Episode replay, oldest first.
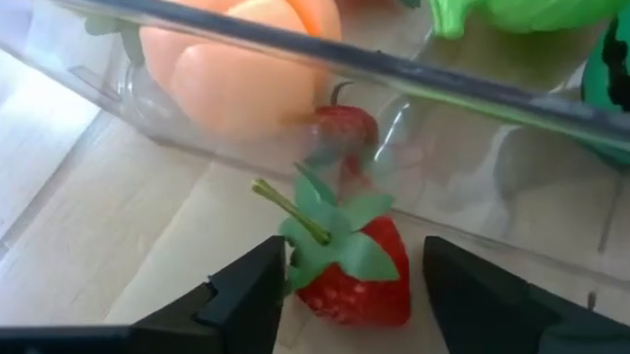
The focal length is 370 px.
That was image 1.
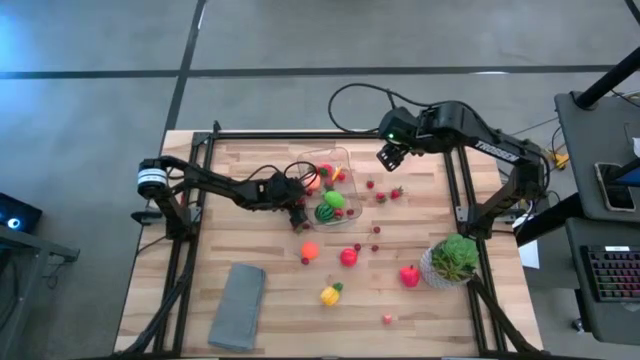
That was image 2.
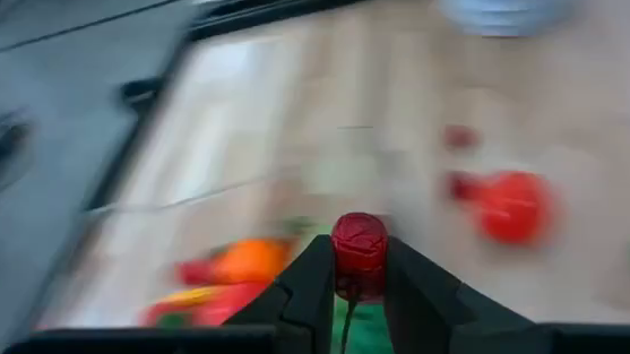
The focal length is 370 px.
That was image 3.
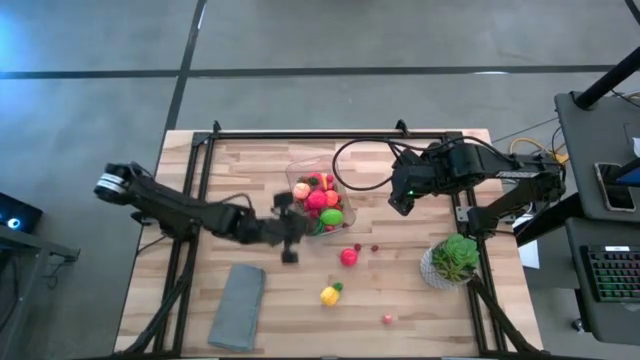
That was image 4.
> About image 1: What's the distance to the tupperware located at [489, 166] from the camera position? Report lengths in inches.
Around 5in.
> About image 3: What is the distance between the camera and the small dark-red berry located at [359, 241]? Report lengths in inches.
4in or so.
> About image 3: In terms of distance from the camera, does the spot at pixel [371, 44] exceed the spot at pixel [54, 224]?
no
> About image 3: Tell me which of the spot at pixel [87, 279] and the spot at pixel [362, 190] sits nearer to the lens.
The spot at pixel [362, 190] is closest.
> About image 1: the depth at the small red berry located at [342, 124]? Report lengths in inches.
Around 4in.
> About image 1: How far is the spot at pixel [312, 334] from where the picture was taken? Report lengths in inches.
I'd estimate 4in.
